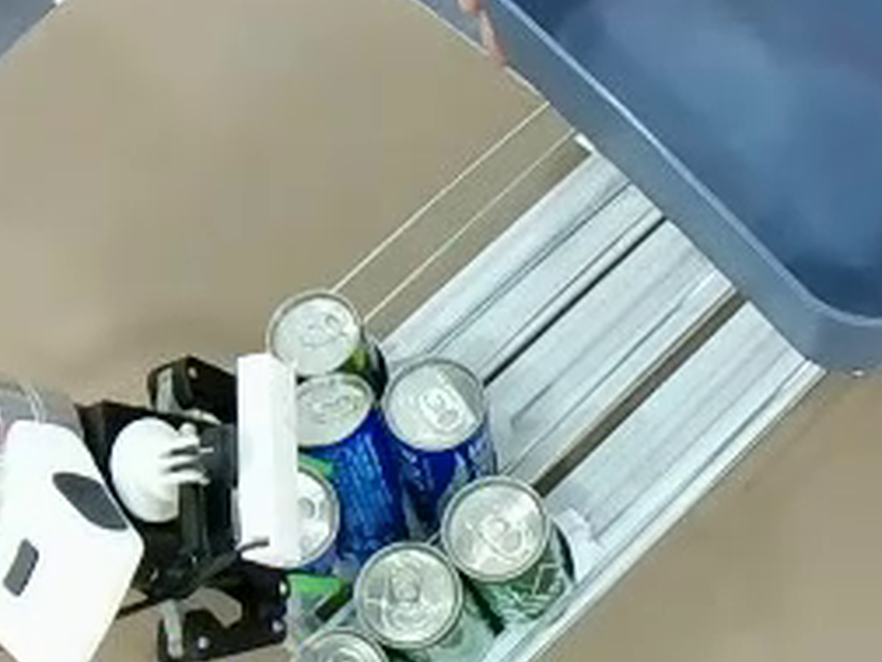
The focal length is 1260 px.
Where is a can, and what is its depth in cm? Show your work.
Location: (498, 537)
Opposite edges: (466, 576), (551, 520)
Size in pixels = √((551 − 466)² + (576 − 520)²) = 102 px
True size ≈ 4.8 cm
Depth = focal length × true size / size in pixels = 1260 × 4.8 / 102 = 59.3 cm
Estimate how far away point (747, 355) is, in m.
0.756
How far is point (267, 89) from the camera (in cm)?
88.2
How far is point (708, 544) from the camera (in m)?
0.725
